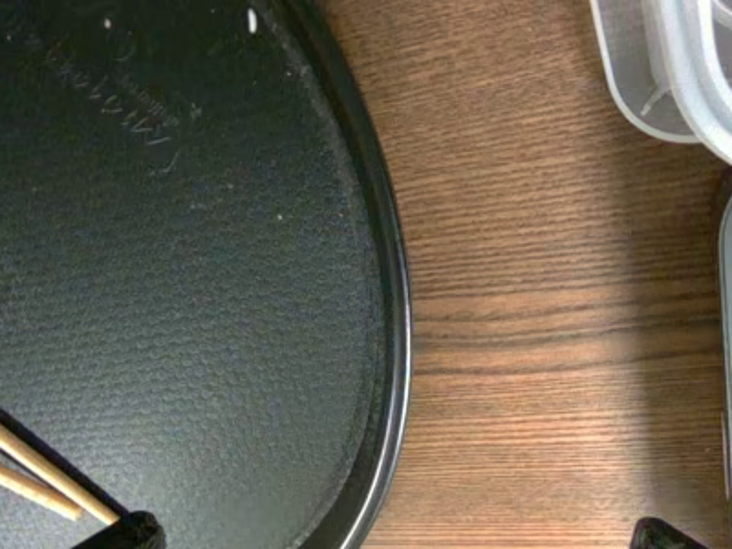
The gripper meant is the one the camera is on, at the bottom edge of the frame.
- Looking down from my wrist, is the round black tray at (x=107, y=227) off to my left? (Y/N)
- Y.
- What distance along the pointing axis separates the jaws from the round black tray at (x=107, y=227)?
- 14.3 cm.
